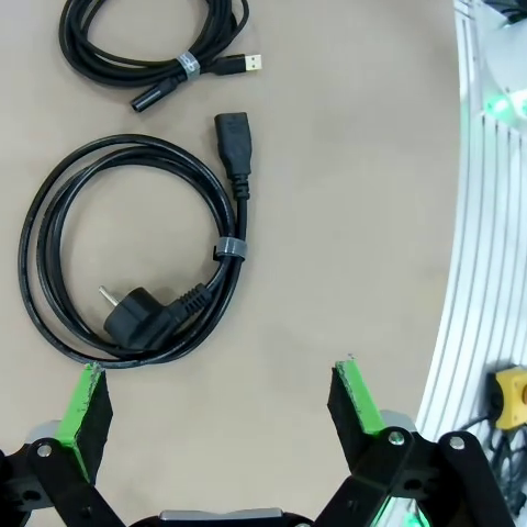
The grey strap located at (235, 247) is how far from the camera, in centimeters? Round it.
~26 centimeters
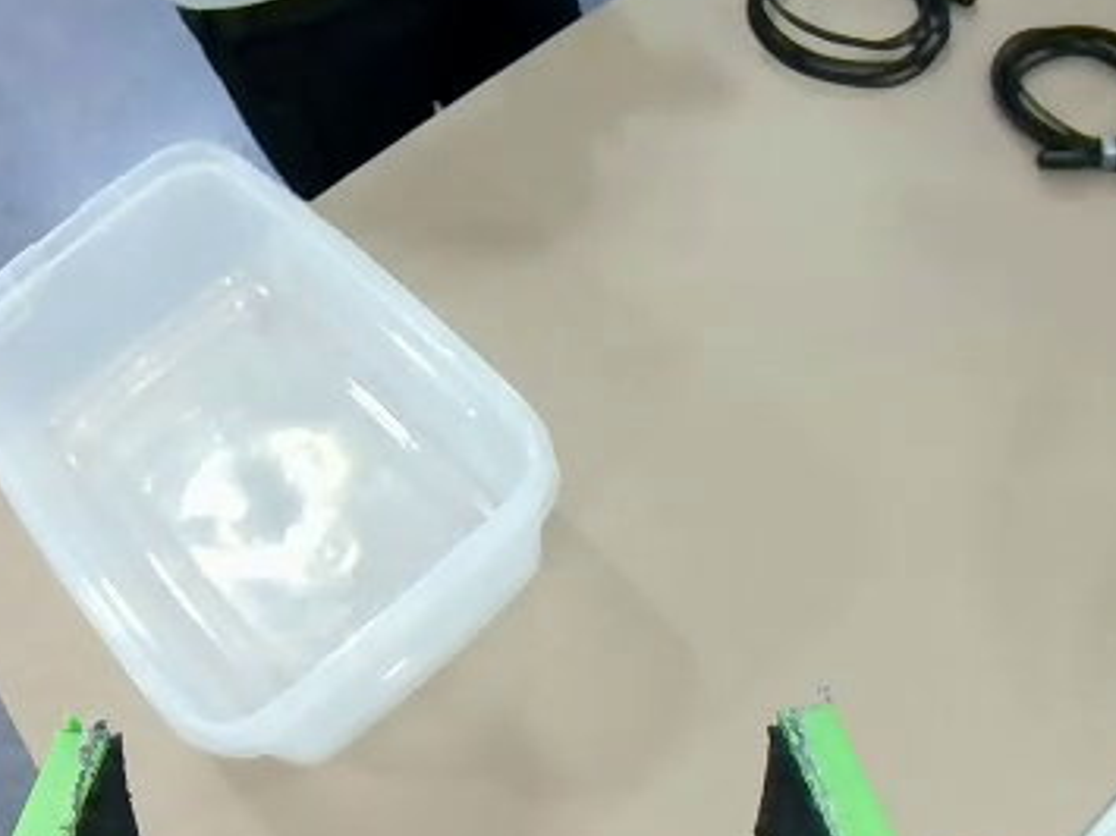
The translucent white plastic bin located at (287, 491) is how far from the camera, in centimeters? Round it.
~64 centimeters
